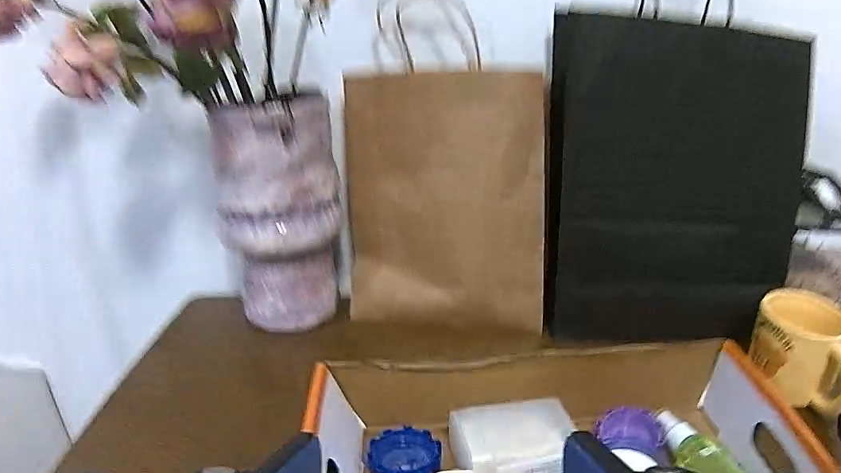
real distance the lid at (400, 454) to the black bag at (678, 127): 38 centimetres
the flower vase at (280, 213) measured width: 13 centimetres
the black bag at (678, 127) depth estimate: 51 centimetres
